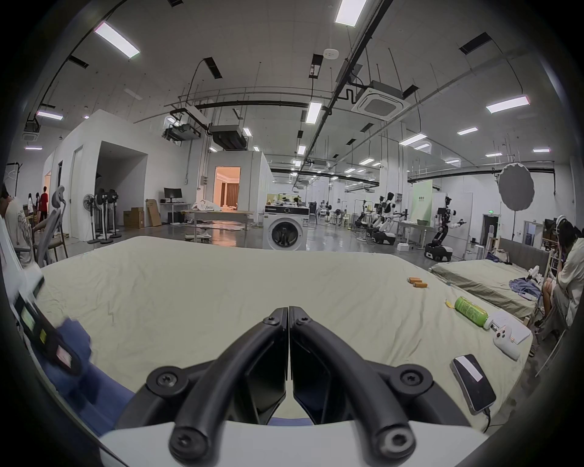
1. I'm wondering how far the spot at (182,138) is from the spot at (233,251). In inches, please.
271.3
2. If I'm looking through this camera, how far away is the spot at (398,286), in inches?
24.9
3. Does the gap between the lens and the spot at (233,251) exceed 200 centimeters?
No
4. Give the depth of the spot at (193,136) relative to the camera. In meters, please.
5.257
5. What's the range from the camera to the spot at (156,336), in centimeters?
26.3
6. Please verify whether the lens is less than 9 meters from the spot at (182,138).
Yes
